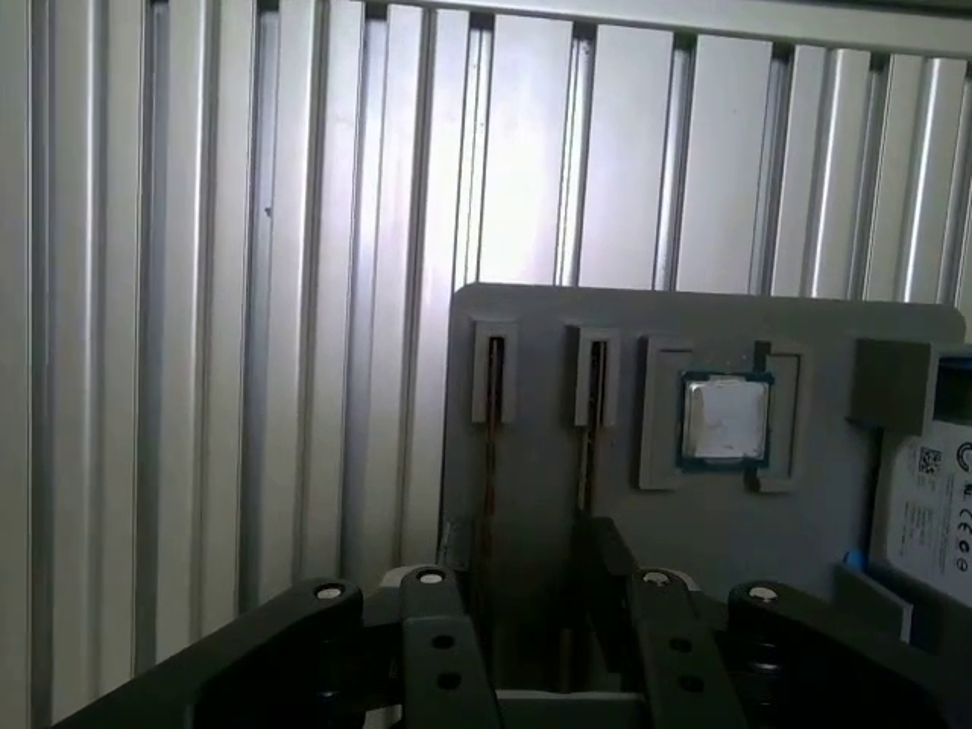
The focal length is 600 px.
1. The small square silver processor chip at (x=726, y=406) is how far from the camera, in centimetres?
The small square silver processor chip at (x=726, y=406) sits about 22.2 centimetres away.
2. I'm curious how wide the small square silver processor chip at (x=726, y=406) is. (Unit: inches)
Roughly 1.2 inches.
